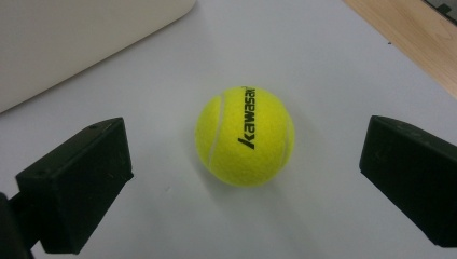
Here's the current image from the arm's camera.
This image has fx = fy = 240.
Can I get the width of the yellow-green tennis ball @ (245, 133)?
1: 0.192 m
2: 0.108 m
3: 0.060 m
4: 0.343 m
3
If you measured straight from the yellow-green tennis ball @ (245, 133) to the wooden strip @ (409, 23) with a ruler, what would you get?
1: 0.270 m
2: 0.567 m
1
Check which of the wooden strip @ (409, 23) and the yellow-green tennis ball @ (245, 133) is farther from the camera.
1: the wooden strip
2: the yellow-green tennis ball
1
